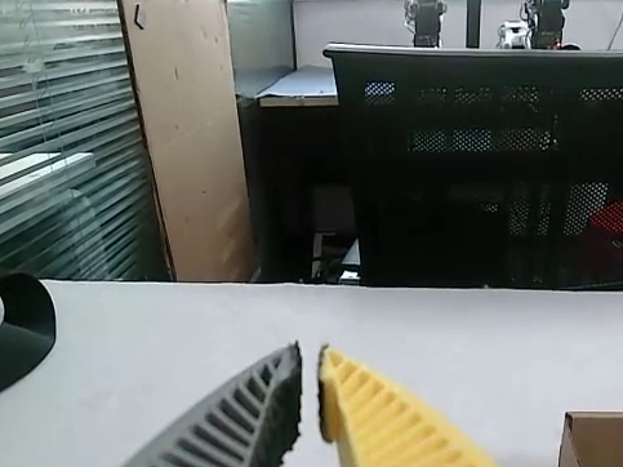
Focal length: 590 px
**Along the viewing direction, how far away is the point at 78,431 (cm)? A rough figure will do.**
34 centimeters

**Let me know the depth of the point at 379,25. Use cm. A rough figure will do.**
174 centimeters

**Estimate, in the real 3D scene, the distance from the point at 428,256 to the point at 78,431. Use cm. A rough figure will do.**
45 centimeters

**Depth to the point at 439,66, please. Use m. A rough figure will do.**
0.59 meters

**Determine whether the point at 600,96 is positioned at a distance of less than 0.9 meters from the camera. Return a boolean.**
true

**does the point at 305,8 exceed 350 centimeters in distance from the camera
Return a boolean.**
false

